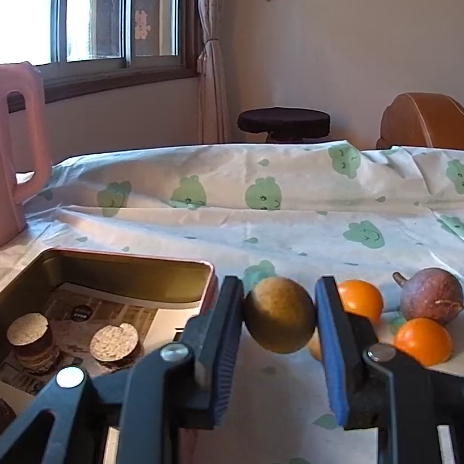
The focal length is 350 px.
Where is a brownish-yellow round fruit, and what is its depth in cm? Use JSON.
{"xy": [280, 315], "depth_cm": 10.6}
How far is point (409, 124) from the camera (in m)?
1.496
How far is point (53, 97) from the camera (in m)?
1.118
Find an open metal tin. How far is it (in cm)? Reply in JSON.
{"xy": [130, 265], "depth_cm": 24.0}
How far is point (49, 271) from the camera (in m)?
0.237
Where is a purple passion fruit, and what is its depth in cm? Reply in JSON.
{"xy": [431, 295], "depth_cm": 21.1}
